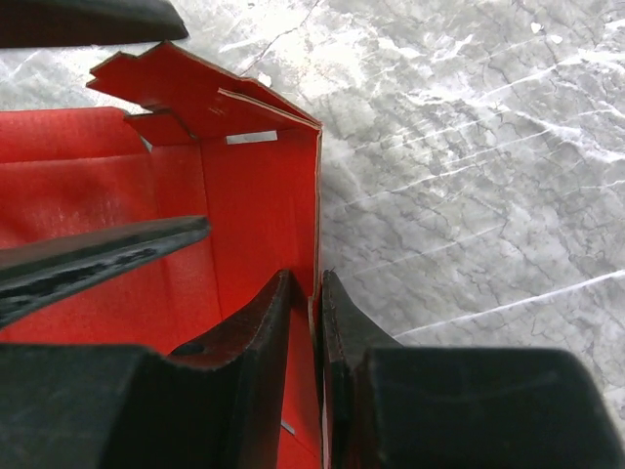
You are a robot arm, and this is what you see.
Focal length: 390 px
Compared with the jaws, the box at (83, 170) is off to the left.
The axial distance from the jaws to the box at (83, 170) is 1.9 in.
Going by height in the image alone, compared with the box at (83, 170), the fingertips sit lower.
